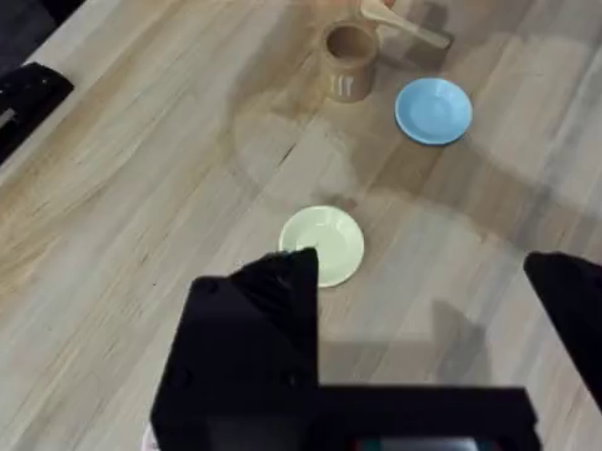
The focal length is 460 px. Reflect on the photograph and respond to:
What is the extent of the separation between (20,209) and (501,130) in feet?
1.614

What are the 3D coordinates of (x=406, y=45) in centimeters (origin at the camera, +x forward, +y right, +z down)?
(50.9, 11.9, -20.1)

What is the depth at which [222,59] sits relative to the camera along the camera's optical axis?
20.27 inches

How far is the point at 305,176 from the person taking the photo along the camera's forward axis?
1.513 ft

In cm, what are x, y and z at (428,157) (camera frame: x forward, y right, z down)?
(46.1, 13.0, -7.0)

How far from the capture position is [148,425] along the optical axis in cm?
38.9

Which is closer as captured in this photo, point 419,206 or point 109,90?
point 419,206

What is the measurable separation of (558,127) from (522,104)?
4.4 cm

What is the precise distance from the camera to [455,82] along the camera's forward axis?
0.490 m

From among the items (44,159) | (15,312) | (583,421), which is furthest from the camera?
(44,159)

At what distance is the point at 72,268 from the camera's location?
17.35 inches

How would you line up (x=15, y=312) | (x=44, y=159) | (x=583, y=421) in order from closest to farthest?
1. (x=583, y=421)
2. (x=15, y=312)
3. (x=44, y=159)

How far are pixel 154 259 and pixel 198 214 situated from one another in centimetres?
5.9

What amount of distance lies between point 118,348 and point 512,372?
0.347 metres

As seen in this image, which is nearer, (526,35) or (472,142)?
(472,142)

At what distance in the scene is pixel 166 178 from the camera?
1.535ft

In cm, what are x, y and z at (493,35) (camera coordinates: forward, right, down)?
(50.8, 21.7, -21.4)

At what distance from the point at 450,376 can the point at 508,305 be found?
8.5 cm

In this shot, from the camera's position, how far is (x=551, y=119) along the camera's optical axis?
46.9 cm

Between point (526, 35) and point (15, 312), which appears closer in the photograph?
point (15, 312)

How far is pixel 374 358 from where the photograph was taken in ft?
1.304

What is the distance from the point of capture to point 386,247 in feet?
1.415

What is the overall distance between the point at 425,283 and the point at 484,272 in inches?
2.23
